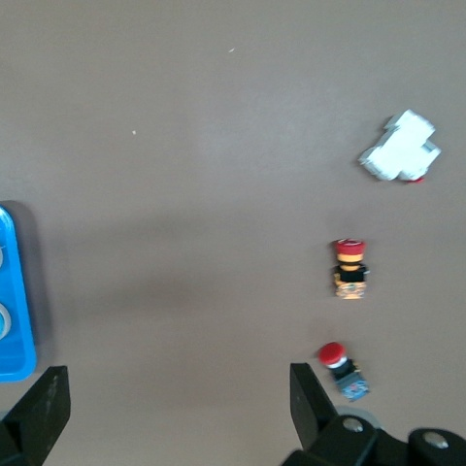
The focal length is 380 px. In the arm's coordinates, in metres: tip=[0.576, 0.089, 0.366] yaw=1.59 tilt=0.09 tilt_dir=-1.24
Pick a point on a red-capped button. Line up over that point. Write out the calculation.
Red-capped button: at (330, 354)
Going straight down, the gripper lands at: (215, 239)
Offset right in the picture ~ 0.159 m
Offset up in the picture ~ -0.159 m
Picture right, in the arm's axes = (cos(yaw), sin(yaw)) = (cos(1.59), sin(1.59)) = (-0.019, 1.000)
Picture up, in the arm's axes = (-sin(yaw), cos(yaw)) = (-1.000, -0.019)
Move = offset right * picture right + offset up * picture up = 0.159 * (-0.019, 1.000) + (-0.159) * (-1.000, -0.019) = (0.156, 0.162) m
Target = tip + move = (0.576, 0.089) + (0.156, 0.162) = (0.732, 0.251) m
Distance to move = sqrt(0.156**2 + 0.162**2) = 0.225 m
Lined up already (within 0.02 m)? 0.225 >= 0.02, so no
